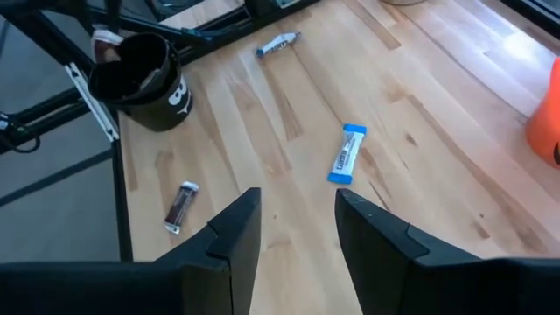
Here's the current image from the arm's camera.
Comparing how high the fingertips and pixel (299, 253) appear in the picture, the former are higher.
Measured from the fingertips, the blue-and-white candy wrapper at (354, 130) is 335 mm away.
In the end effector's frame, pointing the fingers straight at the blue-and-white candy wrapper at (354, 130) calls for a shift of 102 mm right and 55 mm down.
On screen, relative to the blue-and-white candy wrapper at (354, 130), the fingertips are lower.
